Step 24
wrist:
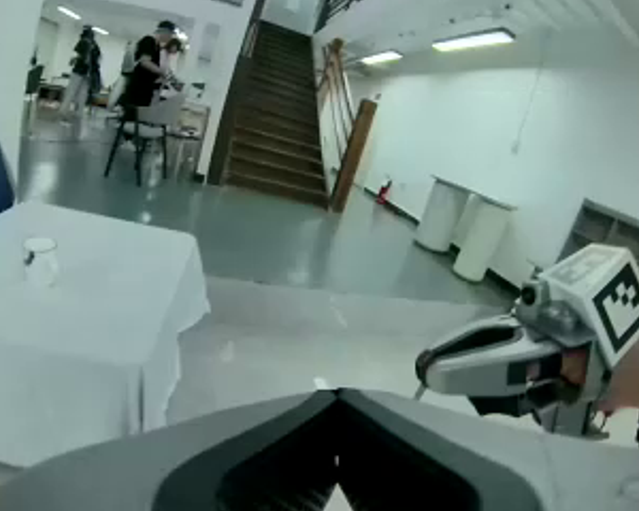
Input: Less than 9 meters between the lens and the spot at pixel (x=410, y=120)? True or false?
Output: true
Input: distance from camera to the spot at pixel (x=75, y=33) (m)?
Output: 4.97
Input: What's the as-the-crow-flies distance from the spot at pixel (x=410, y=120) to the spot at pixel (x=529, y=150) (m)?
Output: 2.11
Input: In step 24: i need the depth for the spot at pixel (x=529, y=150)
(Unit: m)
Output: 2.69
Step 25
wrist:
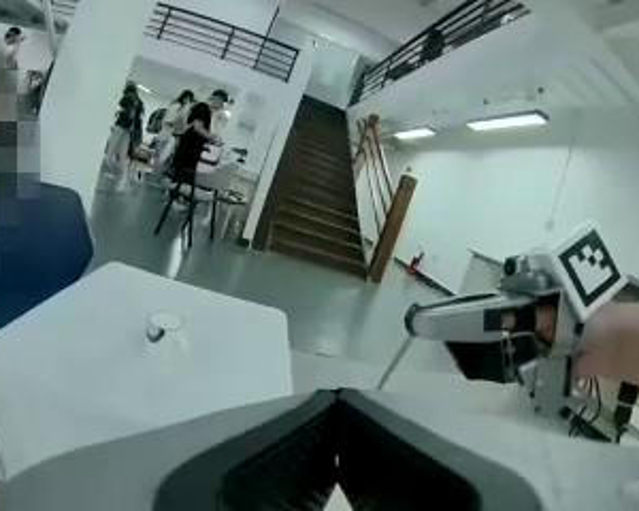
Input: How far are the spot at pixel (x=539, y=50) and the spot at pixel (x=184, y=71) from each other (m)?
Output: 6.56
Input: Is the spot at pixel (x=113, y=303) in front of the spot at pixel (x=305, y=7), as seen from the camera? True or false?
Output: true
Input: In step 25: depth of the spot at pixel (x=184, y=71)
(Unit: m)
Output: 5.97
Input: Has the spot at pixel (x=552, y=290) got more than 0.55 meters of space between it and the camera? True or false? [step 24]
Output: false
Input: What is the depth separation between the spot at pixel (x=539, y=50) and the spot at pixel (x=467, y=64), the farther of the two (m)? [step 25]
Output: 0.96
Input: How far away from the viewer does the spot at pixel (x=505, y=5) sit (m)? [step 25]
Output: 2.56
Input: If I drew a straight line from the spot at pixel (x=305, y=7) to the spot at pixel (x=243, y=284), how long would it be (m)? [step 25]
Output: 6.19
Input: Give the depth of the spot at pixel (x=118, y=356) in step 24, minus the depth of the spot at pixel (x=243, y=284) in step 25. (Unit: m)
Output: -1.96
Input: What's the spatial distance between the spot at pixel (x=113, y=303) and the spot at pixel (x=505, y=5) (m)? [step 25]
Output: 4.22
